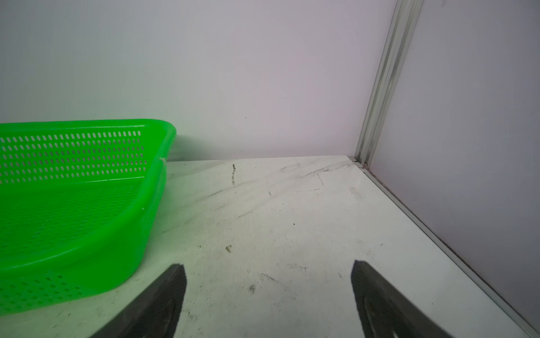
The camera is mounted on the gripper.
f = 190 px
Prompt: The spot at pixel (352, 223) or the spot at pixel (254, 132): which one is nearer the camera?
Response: The spot at pixel (352, 223)

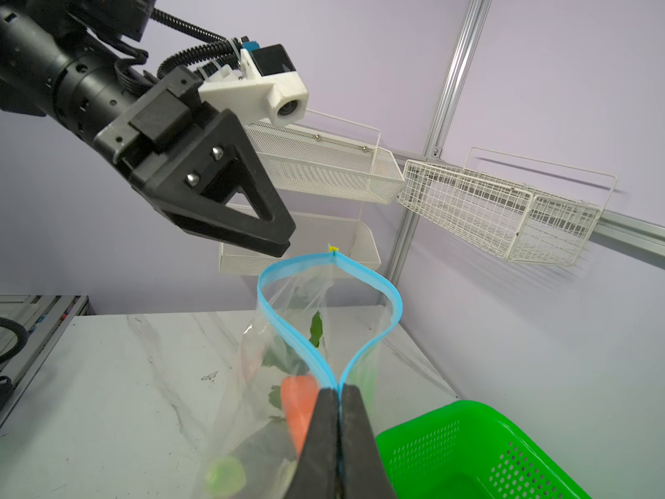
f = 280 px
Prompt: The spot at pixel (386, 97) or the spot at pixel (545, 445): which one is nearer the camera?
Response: The spot at pixel (545, 445)

